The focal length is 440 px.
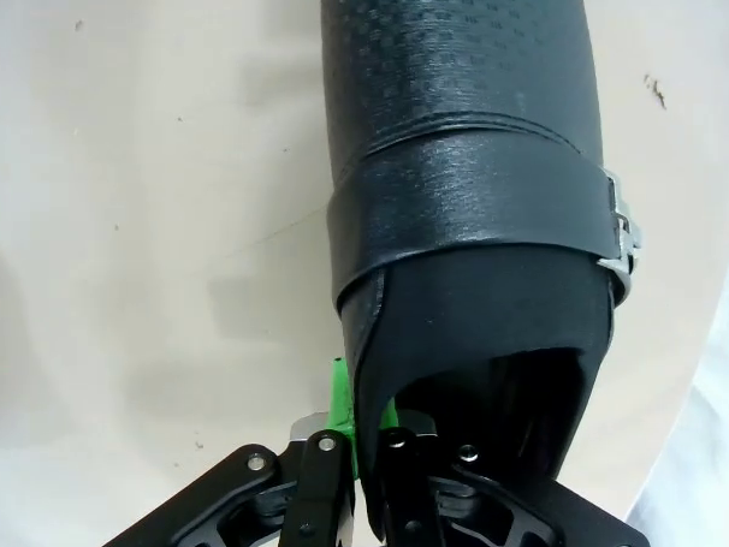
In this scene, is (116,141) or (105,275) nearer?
(116,141)

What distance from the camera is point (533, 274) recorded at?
7.6 cm

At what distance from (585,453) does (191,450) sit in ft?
0.778

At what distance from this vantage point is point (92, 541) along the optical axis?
26.3 centimetres

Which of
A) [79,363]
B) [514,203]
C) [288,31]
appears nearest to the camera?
[514,203]

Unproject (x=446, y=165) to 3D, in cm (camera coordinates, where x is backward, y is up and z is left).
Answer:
(-8.0, 2.0, -1.6)

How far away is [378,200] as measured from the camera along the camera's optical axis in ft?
0.278

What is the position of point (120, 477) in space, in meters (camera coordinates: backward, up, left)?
(-0.225, -0.127, 0.153)

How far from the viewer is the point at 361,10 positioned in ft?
0.295

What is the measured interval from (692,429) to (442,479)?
155.8cm

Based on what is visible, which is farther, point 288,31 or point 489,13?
point 288,31

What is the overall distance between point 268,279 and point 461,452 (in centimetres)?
10.8

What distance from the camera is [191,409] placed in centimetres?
20.2

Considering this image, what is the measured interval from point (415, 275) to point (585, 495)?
0.282m

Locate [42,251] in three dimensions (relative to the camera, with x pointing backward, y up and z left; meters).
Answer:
(-0.162, 0.011, 0.146)

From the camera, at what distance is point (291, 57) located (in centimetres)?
14.0

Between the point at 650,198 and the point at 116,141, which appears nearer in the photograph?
the point at 116,141

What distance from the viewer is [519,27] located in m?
0.087

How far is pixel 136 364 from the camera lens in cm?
19.0

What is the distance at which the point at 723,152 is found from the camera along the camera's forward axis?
0.160m

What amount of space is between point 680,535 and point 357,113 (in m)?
1.817

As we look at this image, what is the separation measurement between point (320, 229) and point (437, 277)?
0.096m

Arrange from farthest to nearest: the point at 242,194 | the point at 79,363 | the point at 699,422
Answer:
the point at 699,422 > the point at 79,363 > the point at 242,194
